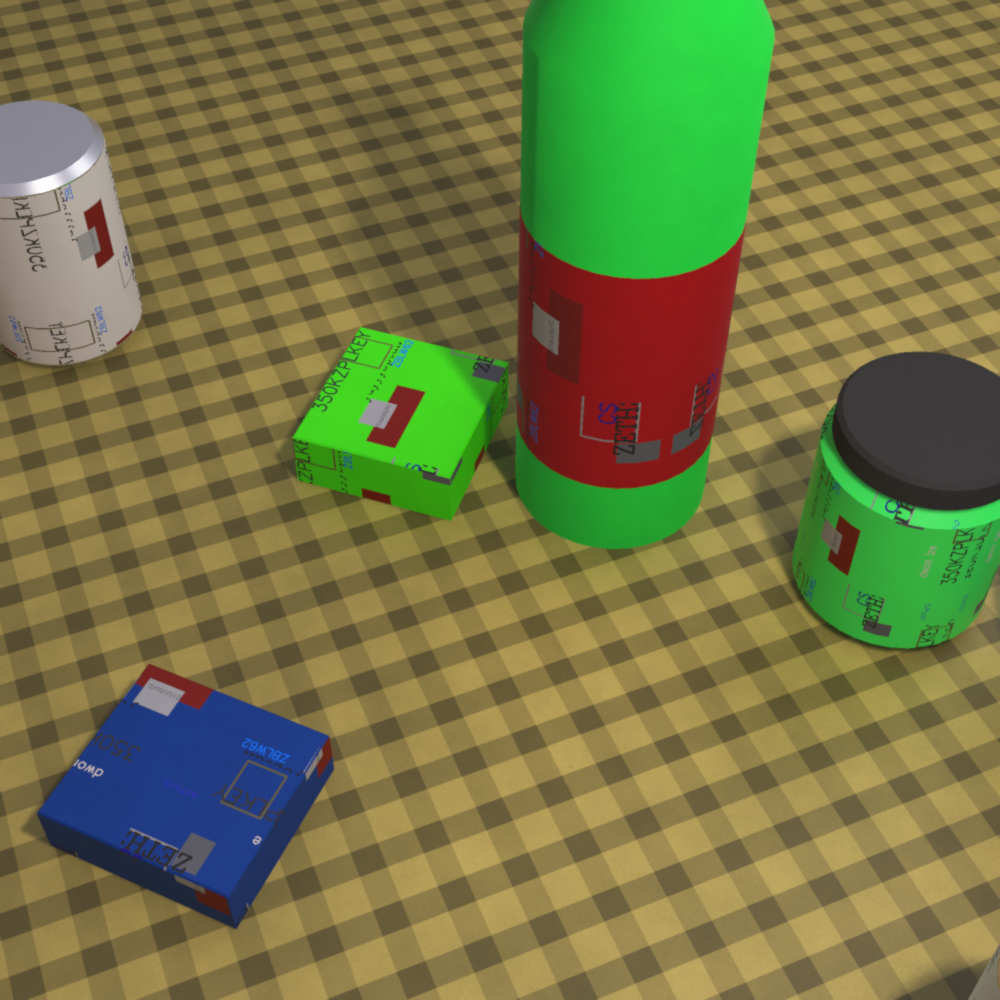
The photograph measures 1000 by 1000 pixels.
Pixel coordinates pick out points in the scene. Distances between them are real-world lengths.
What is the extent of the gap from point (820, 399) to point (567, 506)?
158 millimetres

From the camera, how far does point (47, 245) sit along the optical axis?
27.07 inches

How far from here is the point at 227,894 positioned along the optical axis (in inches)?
20.76

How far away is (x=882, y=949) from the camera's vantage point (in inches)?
21.32

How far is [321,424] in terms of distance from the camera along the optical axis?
0.68m

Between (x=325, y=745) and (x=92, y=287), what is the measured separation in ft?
0.90

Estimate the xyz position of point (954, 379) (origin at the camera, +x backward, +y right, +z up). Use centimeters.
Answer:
(-59.4, 18.1, 4.8)

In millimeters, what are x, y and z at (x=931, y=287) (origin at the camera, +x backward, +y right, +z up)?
(-790, 228, 112)

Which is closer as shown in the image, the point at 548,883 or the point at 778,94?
the point at 548,883

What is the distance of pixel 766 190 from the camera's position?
0.85 metres

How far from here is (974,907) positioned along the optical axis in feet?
1.81

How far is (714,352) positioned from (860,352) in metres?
0.18

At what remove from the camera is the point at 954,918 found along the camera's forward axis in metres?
0.55

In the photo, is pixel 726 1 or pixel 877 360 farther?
pixel 877 360

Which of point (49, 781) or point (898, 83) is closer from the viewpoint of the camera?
point (49, 781)

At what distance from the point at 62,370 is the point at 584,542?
279mm

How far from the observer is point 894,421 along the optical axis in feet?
1.90

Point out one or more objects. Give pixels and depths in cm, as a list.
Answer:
- jar (904, 501): 56.7 cm
